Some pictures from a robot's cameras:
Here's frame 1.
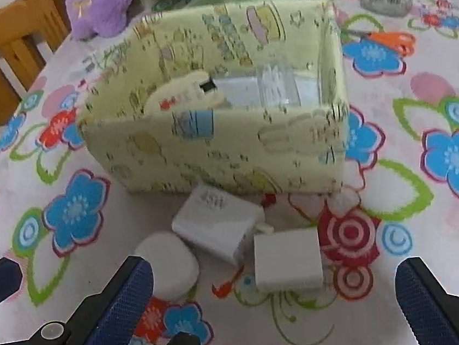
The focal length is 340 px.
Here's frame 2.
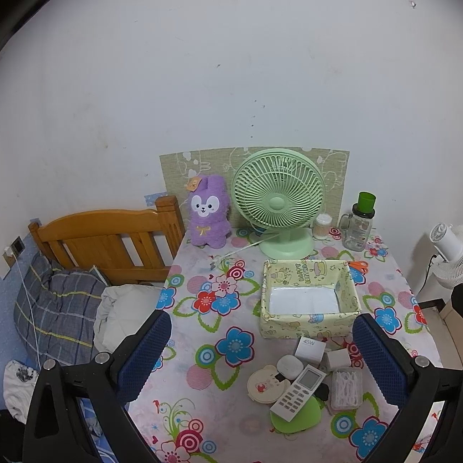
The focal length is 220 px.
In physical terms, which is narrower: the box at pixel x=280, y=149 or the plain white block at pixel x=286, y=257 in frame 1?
the plain white block
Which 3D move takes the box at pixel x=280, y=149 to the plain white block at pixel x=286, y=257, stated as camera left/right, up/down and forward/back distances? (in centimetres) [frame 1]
0.4 cm to the right; 7.2 cm down; 0.1 cm back
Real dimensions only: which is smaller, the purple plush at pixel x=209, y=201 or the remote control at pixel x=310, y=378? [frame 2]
the remote control
